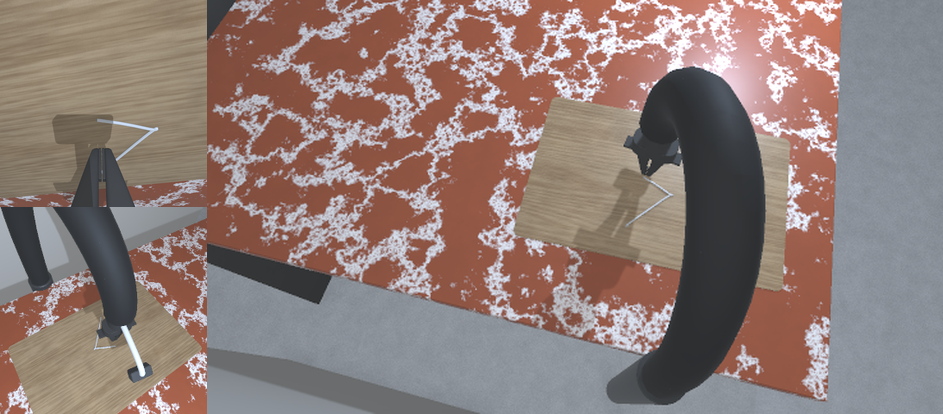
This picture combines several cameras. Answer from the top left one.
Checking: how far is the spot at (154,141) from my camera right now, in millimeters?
Maybe 185 millimeters.

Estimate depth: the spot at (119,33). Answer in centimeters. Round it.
I'd say 10 centimeters.

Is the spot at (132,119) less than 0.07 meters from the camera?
No

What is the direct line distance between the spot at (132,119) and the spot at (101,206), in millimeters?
roughly 285 millimeters

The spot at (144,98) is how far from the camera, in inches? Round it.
6 inches or so.

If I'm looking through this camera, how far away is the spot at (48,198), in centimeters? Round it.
30 centimeters.

